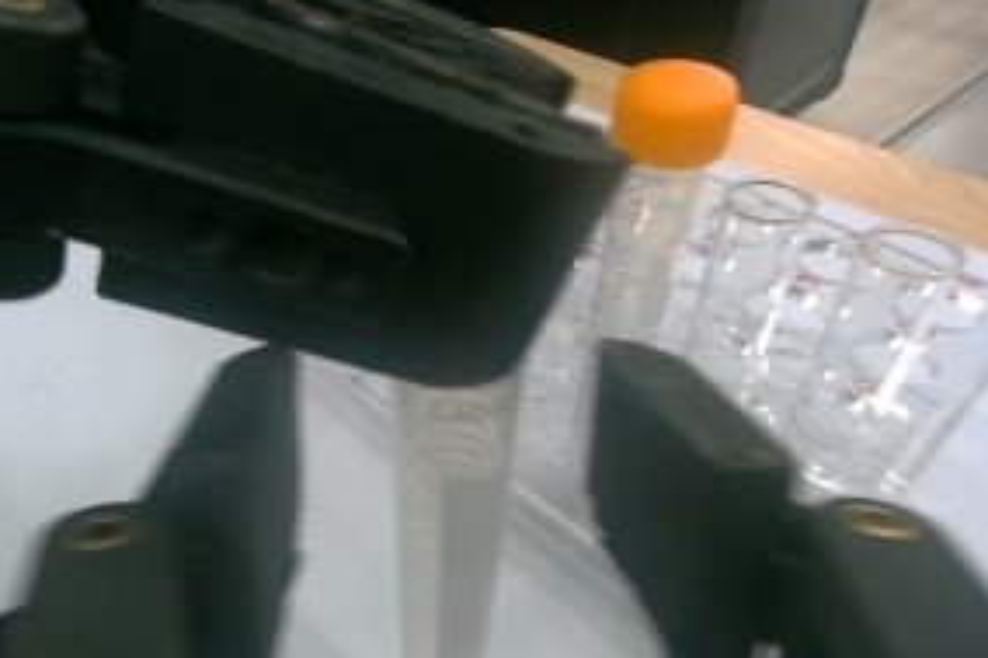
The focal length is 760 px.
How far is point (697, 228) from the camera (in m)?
0.147
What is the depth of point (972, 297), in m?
0.165
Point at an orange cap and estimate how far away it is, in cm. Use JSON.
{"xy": [676, 102], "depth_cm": 12.9}
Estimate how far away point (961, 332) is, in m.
0.158
